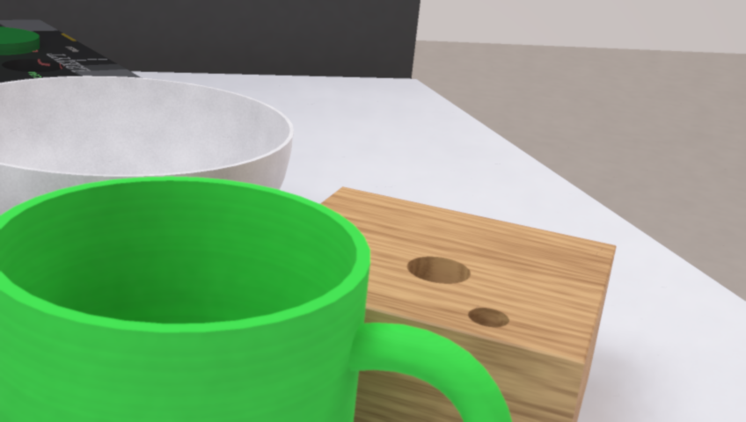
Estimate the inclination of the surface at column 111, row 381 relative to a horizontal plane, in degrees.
~90°
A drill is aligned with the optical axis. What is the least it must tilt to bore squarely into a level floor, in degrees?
~69°
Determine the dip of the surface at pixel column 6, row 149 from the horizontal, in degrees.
~65°
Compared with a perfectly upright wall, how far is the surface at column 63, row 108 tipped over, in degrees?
~9°
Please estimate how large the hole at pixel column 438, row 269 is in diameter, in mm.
~20 mm
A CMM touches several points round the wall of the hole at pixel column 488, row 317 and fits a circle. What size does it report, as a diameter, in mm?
~11 mm
